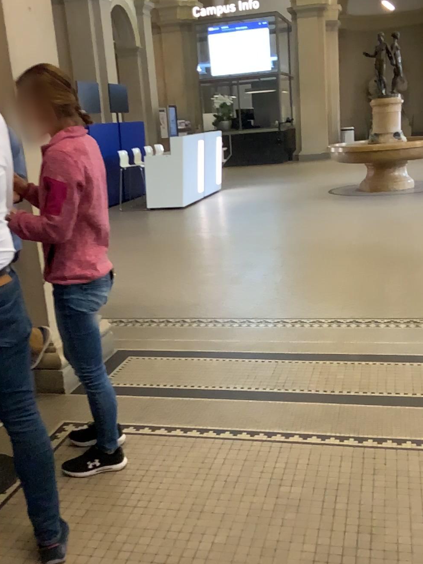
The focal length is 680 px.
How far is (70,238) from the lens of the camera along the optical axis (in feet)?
8.36

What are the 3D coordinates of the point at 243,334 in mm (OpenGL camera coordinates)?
(211, -347, -4498)

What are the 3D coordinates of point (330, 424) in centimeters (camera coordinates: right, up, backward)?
(55, -66, -315)

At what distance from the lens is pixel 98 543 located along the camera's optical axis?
238cm

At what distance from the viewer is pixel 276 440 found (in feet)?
10.1

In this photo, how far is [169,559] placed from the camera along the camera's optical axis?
2269mm

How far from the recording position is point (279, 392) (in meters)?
3.59

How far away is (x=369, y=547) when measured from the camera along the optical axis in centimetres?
226

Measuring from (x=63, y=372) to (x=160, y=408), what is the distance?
1.83 ft

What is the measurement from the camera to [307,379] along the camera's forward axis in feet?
12.1

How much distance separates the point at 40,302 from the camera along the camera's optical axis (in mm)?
3922

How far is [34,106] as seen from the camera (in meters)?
2.47

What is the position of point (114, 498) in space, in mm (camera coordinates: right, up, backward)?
(-378, -849, -2661)
